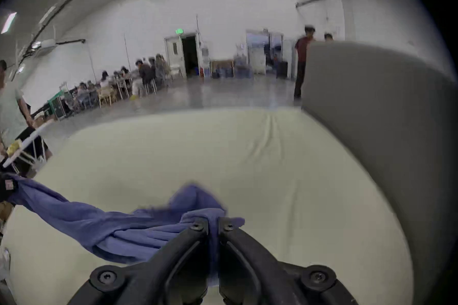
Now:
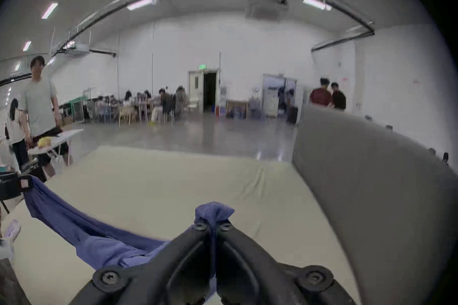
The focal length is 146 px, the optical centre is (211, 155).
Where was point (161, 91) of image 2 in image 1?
[138, 62]
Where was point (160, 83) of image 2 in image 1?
[136, 56]
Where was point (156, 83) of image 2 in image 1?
[131, 57]
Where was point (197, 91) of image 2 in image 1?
[177, 57]
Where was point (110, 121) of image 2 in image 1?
[91, 107]
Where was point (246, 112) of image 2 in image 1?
[232, 70]
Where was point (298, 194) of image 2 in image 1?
[324, 145]
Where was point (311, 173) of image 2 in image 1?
[335, 118]
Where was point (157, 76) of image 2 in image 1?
[132, 51]
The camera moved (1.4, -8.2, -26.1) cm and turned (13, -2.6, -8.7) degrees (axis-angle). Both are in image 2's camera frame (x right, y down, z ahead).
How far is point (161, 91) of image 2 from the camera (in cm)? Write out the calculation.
Same point in image 1: (138, 62)
Lens distortion: too large to triangulate
Depth by eye ≈ 450.5 cm
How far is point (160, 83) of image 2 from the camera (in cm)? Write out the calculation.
Same point in image 1: (136, 56)
Lens distortion: too large to triangulate
Depth by eye ≈ 652.2 cm
